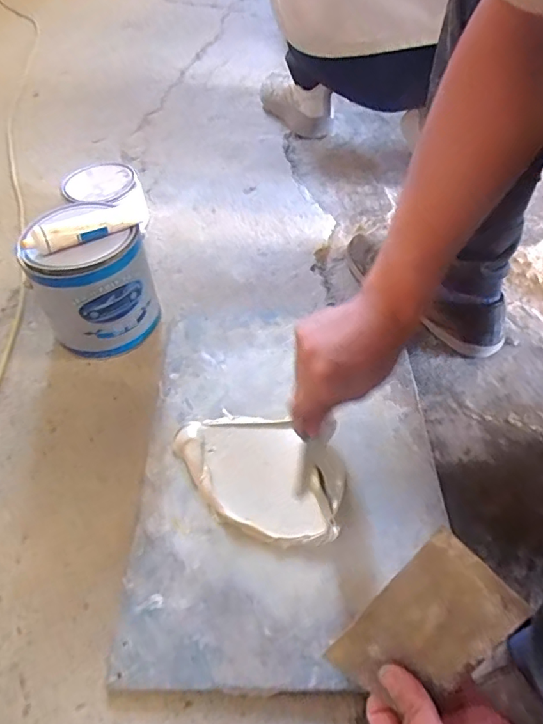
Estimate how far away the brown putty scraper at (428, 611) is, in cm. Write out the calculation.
Edges: (486, 564), (369, 691)
Physical size: about 12.7 cm
Size in pixels = sqrt((486 - 369)^2 + (691 - 564)^2) = 173 px
Focal length: about 500 px
Depth = focal length * physical size / size in pixels = 500 * 12.7 / 173 = 36.7 cm
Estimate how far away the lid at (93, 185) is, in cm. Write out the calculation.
Edges: (61, 183), (136, 183)
Physical size: about 12.9 cm
Size in pixels = 136 - 61 = 75 px
Depth = focal length * physical size / size in pixels = 500 * 12.9 / 75 = 86.0 cm
